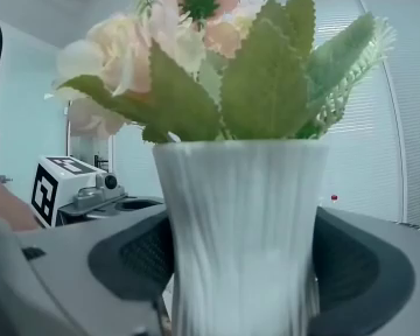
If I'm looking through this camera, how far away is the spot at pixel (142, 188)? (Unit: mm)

1474 millimeters

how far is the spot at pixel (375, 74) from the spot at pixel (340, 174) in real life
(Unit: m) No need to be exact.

0.72 meters

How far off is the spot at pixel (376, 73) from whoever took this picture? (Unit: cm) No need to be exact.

72 centimeters

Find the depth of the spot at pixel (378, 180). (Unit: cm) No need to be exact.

84 centimeters

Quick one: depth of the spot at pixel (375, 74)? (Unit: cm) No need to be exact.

72 centimeters

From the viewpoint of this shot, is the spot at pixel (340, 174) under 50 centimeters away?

no

